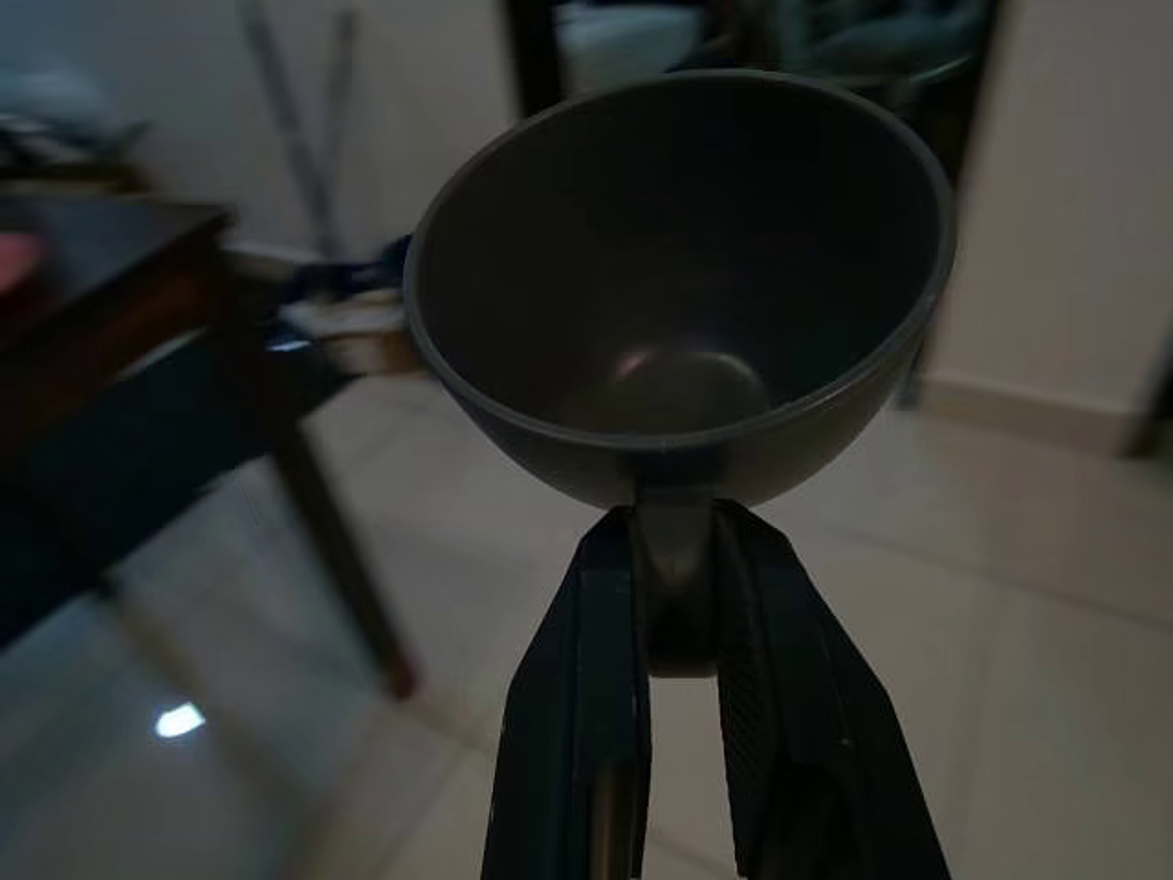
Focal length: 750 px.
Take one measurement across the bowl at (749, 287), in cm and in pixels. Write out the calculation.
True size: about 7.3 cm
Endpoints: (406, 296), (944, 283)
Apparent size = sqrt((944 - 406)^2 + (296 - 283)^2) = 538 px
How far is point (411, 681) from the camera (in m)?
0.993
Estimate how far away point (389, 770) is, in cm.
90.8
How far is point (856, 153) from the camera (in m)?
0.113
